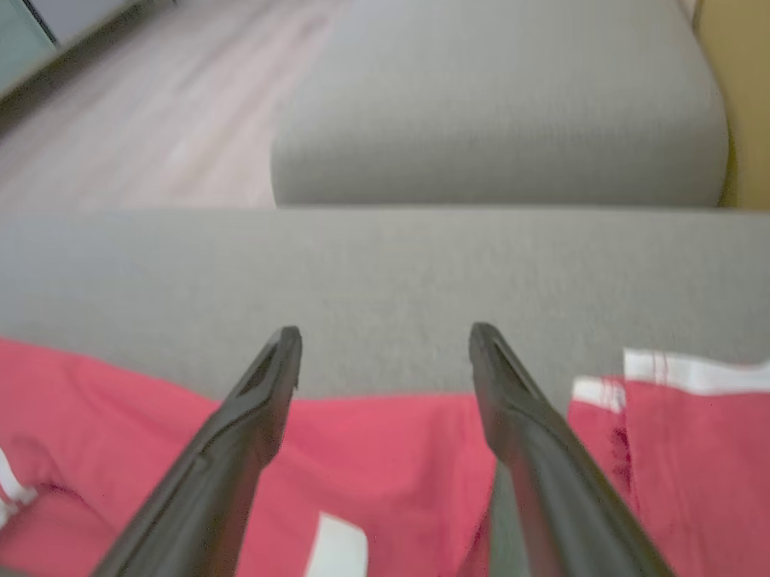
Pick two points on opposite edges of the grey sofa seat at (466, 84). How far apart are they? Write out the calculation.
True size ≈ 51.4 cm
Opposite edges: (301, 84), (715, 84)
Size in the image = 715 - 301 = 414 px
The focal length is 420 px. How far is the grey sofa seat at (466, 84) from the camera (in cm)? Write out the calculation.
Distance = focal length × true size / size in the image = 420 × 51.4 / 414 = 52.1 cm
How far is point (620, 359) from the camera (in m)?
0.235
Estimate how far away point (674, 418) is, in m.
0.177
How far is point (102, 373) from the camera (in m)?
0.267
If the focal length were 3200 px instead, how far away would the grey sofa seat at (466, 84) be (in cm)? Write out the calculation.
Distance = focal length × true size / size in the image = 3200 × 51.4 / 414 = 397.3 cm
